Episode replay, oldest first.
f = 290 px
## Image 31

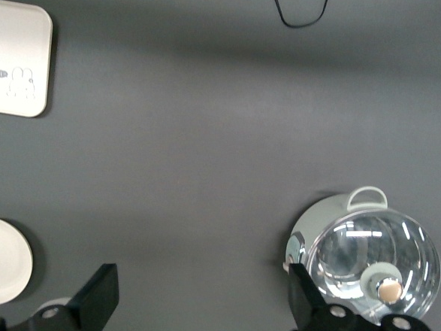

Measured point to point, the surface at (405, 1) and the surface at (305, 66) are 24 cm apart.
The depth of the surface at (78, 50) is 60 cm.
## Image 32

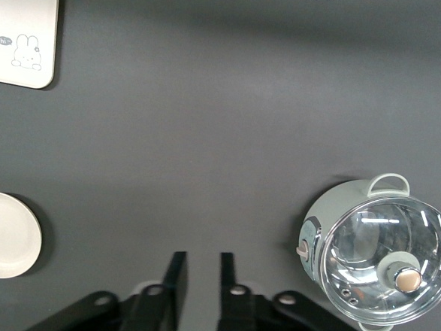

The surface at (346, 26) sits 57 cm from the camera.
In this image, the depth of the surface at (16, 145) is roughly 60 cm.
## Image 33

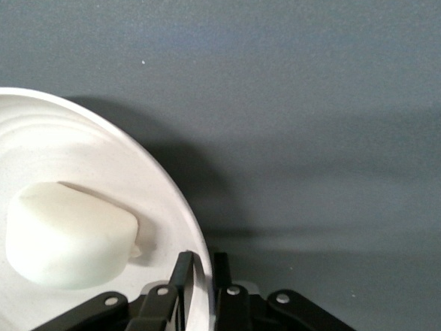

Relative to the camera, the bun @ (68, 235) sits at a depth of 14 cm.
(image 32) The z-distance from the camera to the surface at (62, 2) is 56 cm.
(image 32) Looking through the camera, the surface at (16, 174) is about 62 cm away.
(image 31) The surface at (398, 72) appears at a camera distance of 61 cm.
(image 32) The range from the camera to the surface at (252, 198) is 63 cm.
